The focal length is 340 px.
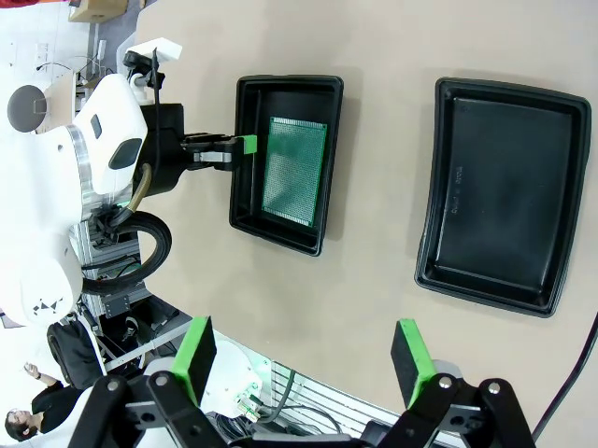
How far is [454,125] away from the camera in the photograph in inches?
10.72

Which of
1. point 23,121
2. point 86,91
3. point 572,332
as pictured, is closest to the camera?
point 572,332

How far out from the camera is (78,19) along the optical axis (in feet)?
6.313

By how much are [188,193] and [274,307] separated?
0.228 m

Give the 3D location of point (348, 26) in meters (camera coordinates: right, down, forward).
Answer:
(0.053, -0.219, 0.307)

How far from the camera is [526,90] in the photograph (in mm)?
206

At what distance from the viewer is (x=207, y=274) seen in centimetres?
53.1

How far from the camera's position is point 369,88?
1.029 ft

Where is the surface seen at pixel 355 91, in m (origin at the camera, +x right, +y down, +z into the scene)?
(0.059, -0.146, 0.323)

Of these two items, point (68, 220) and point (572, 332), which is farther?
point (572, 332)

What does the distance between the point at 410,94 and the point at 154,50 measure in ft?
0.785

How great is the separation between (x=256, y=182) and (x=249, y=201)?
2.6cm

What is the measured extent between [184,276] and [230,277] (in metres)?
0.127

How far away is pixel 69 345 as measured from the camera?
1.341 m

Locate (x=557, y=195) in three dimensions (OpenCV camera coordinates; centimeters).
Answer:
(22.7, -3.2, 23.0)

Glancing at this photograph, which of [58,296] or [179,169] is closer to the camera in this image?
[58,296]

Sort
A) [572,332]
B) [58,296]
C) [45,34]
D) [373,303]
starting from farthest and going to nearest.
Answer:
1. [45,34]
2. [373,303]
3. [572,332]
4. [58,296]

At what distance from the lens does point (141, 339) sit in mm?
2162

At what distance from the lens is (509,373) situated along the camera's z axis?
0.285 meters

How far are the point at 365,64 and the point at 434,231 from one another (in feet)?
0.592

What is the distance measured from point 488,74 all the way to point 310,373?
43.1 cm

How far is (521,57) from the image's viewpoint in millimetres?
220

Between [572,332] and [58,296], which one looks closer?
[58,296]
